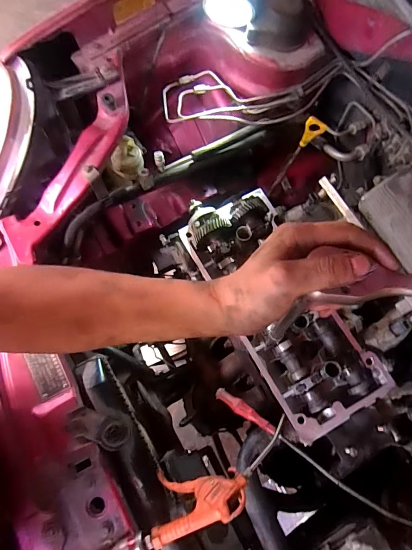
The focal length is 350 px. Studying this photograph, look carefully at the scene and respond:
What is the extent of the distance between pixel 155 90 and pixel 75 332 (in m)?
0.566

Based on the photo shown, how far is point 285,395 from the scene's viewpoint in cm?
53.8

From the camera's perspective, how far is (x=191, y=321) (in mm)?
273

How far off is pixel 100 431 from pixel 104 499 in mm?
80

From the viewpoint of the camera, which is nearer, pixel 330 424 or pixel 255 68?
pixel 330 424

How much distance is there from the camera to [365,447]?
51.3cm

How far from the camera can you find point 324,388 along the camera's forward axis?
0.553m

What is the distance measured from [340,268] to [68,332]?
22.2 cm

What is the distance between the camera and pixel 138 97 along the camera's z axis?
0.706 meters

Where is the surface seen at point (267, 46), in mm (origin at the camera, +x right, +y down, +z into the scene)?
(108, -383, 626)

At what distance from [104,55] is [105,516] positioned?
2.206ft

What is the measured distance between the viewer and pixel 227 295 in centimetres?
25.8

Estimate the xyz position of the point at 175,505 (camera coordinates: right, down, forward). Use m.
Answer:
(-0.038, 0.303, 0.433)

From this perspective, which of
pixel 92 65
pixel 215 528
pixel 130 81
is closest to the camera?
pixel 215 528

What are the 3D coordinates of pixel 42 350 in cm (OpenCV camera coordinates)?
(-14.4, 7.0, 31.3)

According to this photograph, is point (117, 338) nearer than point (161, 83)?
Yes

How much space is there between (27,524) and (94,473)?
0.326ft

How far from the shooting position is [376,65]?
663 mm

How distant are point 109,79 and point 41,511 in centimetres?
61.5

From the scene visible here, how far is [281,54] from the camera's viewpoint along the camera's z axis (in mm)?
638

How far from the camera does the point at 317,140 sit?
747 millimetres

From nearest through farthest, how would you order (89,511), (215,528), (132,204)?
(89,511) < (215,528) < (132,204)

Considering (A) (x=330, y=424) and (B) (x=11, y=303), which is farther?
(A) (x=330, y=424)
